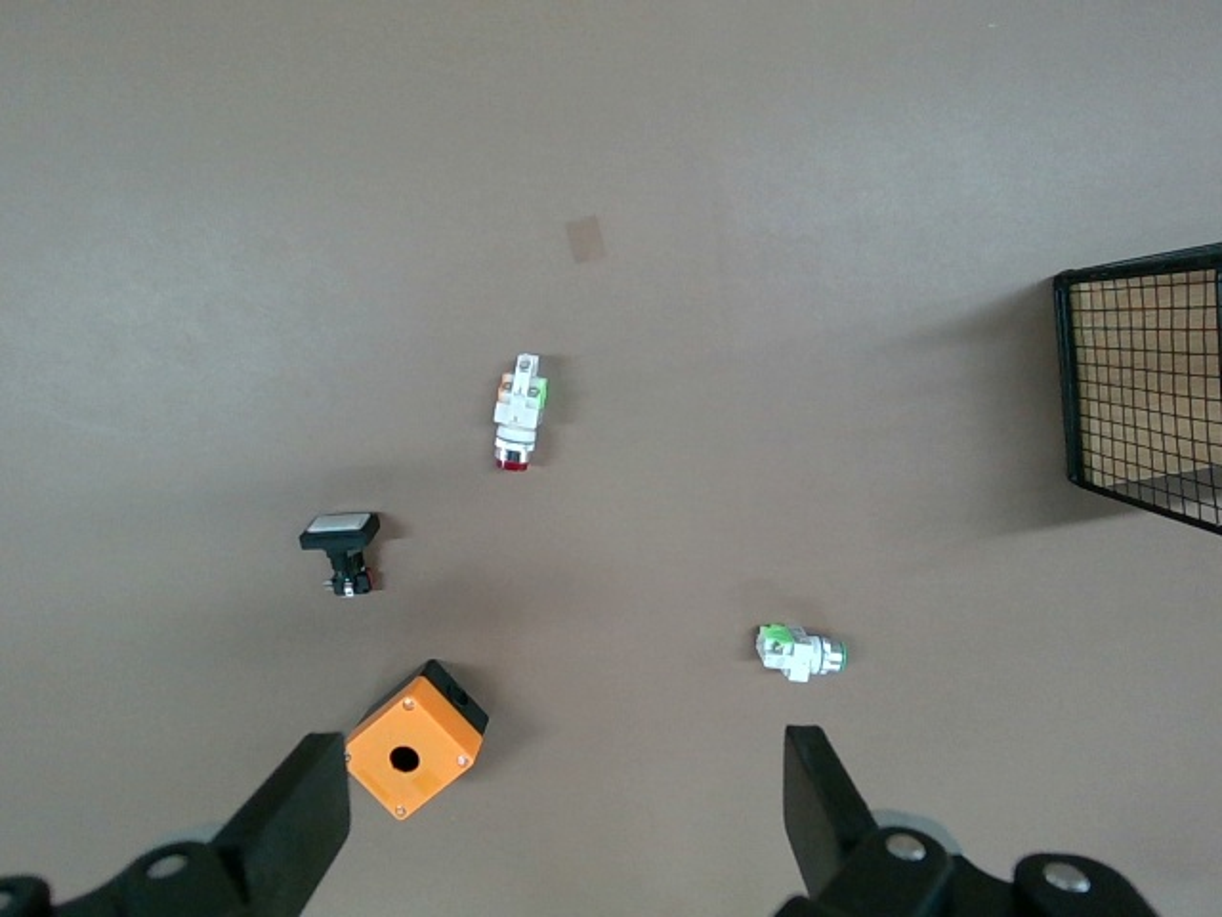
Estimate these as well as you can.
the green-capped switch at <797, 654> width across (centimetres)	4
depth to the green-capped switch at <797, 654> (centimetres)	54
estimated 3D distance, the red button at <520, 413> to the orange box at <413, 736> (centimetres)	24
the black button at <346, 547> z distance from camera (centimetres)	53
